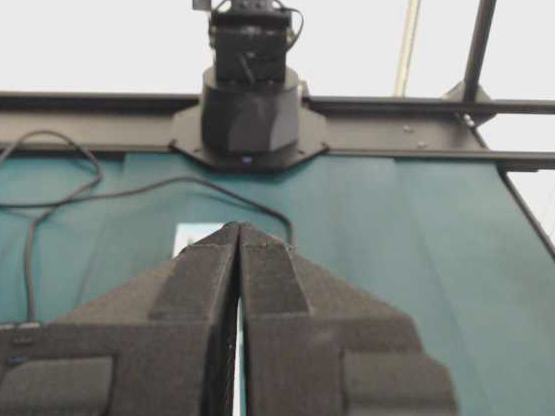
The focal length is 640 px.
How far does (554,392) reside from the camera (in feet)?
1.655

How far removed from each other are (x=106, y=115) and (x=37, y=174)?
183 millimetres

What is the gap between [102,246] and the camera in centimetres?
63.9

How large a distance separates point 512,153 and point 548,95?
0.325m

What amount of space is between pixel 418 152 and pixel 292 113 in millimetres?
173

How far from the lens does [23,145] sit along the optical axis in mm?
803

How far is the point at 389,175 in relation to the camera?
2.567ft

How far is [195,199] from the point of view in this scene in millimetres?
719

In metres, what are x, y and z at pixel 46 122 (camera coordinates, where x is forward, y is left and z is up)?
(0.883, 0.324, 0.120)

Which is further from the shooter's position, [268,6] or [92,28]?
[92,28]

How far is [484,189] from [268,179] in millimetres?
258

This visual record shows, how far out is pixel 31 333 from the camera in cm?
50.8

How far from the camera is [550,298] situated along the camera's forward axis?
1.978 feet

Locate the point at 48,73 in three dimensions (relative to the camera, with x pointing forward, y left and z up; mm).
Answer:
(1271, 463, 272)

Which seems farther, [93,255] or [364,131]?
[364,131]

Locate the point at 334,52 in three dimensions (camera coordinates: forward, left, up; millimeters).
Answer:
(1276, -114, 310)

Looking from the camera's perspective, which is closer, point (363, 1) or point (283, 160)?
point (283, 160)

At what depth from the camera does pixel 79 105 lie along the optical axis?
93.6 centimetres

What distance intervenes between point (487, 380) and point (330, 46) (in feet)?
2.906

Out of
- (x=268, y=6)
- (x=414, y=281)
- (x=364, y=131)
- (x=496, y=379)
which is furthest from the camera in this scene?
(x=364, y=131)

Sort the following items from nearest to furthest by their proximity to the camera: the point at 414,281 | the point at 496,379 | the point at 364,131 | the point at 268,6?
the point at 496,379 → the point at 414,281 → the point at 268,6 → the point at 364,131

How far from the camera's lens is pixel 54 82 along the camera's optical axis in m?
1.282

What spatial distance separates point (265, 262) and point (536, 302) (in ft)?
1.780
